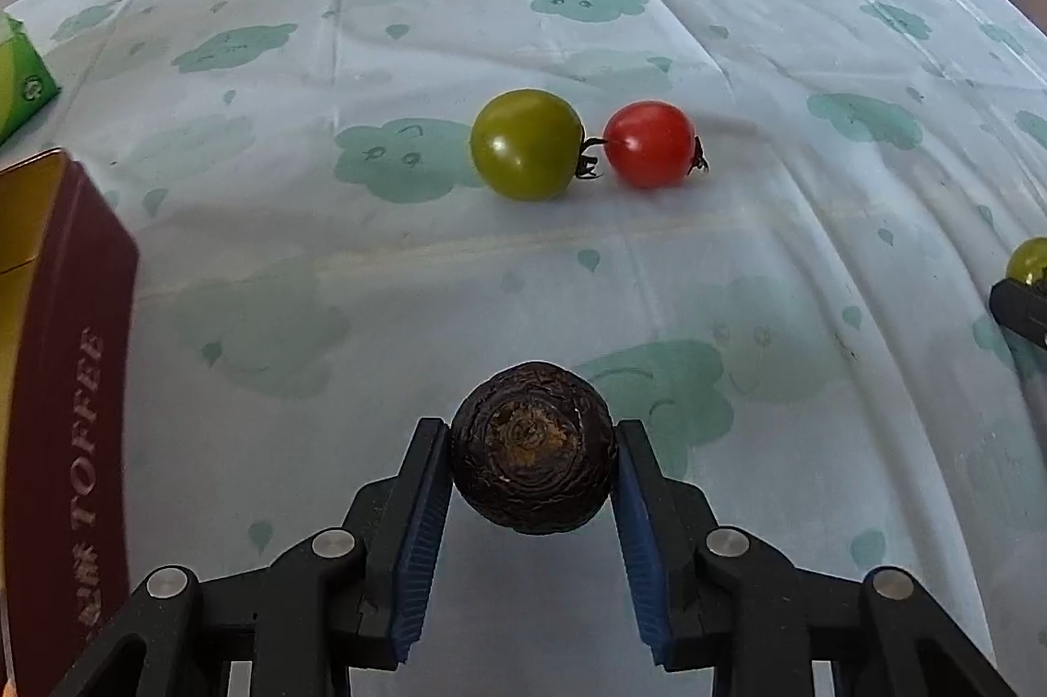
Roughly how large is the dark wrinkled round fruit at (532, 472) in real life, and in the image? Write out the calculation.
Actual span ≈ 3.4 cm
Edges: (532, 362), (532, 534)
Span in the image = 534 - 362 = 172 px
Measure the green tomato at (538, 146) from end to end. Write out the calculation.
Actual span ≈ 3.5 cm
Edges: (470, 138), (580, 151)
Span in the image = sqrt((580 - 470)^2 + (151 - 138)^2) = 111 px
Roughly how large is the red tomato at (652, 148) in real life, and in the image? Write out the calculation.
Actual span ≈ 3.0 cm
Edges: (636, 103), (666, 185)
Span in the image = sqrt((666 - 636)^2 + (185 - 103)^2) = 87 px
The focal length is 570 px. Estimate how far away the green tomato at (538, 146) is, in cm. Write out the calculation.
Depth = focal length * actual span / span in the image = 570 * 3.5 / 111 = 18.0 cm
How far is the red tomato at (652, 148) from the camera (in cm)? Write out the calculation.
Depth = focal length * actual span / span in the image = 570 * 3.0 / 87 = 19.7 cm
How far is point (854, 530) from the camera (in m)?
0.13
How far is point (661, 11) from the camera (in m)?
0.27
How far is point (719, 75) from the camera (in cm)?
23.8
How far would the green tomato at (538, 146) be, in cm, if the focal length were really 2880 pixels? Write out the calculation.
Depth = focal length * actual span / span in the image = 2880 * 3.5 / 111 = 90.8 cm
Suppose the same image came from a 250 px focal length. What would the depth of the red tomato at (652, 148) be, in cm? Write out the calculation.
Depth = focal length * actual span / span in the image = 250 * 3.0 / 87 = 8.6 cm
